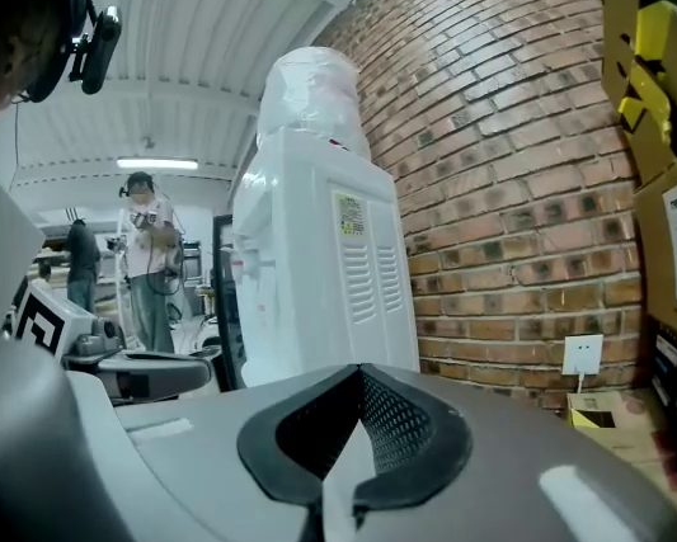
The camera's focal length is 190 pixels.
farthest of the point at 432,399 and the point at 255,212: The point at 255,212
